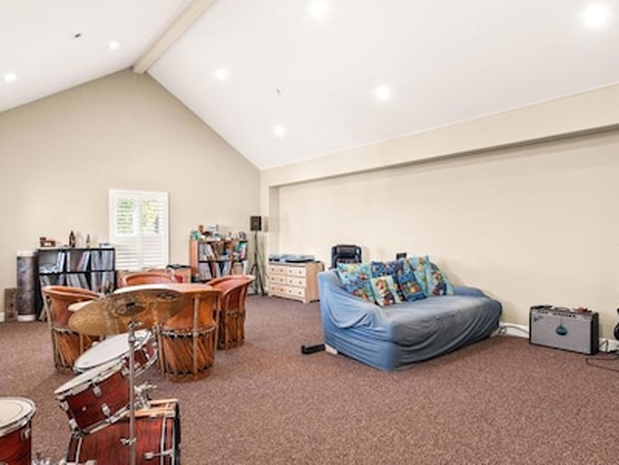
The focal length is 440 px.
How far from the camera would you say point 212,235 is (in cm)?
826

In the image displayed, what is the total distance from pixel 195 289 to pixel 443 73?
3594mm

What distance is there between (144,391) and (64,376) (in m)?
2.30

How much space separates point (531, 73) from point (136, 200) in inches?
241

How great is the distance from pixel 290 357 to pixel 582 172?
3711mm

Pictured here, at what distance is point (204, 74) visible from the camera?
272 inches

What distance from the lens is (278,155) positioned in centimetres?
829

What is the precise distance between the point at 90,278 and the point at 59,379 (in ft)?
10.2

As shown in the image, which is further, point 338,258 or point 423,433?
point 338,258

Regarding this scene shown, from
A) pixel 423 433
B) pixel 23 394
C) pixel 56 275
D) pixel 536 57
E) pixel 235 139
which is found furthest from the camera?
pixel 235 139

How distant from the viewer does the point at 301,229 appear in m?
8.64

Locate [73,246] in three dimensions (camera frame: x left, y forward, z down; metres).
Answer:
(3.68, 6.65, 0.22)

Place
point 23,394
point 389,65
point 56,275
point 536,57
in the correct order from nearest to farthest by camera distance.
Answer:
point 23,394
point 536,57
point 389,65
point 56,275

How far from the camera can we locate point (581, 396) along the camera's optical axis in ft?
11.1

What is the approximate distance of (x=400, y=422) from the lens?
9.46ft

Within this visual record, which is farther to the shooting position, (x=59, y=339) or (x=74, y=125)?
(x=74, y=125)

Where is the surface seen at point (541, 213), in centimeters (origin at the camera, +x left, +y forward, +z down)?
(-267, 516, -21)

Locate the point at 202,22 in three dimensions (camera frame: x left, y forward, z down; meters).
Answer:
(1.42, 5.74, -2.77)

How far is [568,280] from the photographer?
195 inches

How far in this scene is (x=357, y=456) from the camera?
2.44 metres

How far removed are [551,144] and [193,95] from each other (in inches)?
222

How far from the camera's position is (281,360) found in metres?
4.24

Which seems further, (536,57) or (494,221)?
(494,221)
